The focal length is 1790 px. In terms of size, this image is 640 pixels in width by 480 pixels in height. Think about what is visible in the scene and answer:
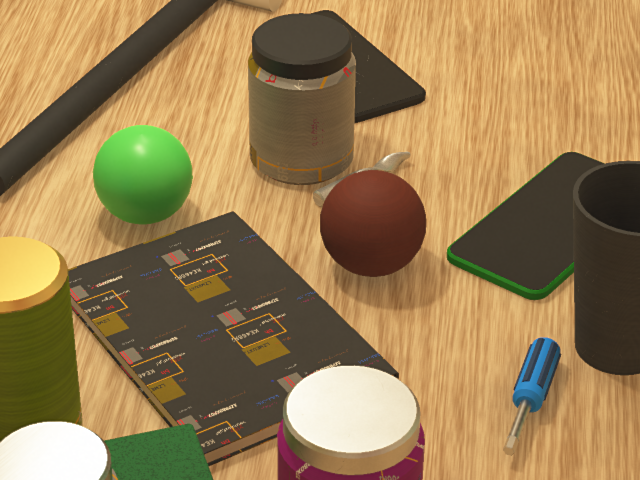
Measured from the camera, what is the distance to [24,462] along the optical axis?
33.24 inches

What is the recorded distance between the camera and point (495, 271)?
115.6cm

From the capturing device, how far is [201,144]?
1.29 m

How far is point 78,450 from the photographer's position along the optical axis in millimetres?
851

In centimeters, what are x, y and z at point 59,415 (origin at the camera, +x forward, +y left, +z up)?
(100.1, 14.6, -9.8)

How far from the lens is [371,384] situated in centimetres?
91.0

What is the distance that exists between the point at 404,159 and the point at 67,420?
0.36 metres

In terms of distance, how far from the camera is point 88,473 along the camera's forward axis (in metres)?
0.84

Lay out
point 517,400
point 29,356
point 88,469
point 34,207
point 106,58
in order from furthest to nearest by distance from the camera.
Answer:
point 106,58
point 34,207
point 517,400
point 29,356
point 88,469

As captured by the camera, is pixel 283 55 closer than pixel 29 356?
No

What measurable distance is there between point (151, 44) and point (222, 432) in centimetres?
43.2

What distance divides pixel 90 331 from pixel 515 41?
0.47 m

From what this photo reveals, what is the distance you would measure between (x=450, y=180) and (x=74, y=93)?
0.919ft

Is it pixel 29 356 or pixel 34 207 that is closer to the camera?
pixel 29 356

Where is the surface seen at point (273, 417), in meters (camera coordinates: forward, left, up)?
(1.036, 0.027, -0.103)

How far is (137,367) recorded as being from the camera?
1071 mm

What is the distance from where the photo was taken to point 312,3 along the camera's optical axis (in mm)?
1457
